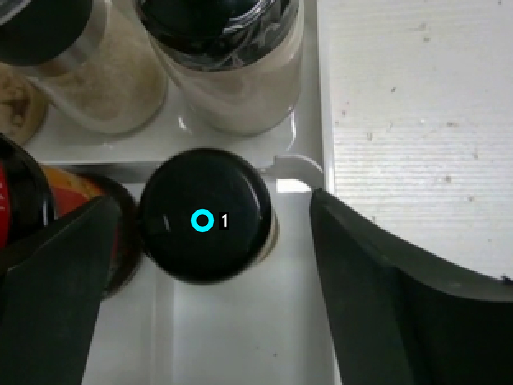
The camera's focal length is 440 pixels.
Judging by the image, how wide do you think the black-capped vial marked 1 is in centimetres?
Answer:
Around 4.0 cm, I'd say.
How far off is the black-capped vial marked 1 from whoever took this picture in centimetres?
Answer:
12.8 cm or so.
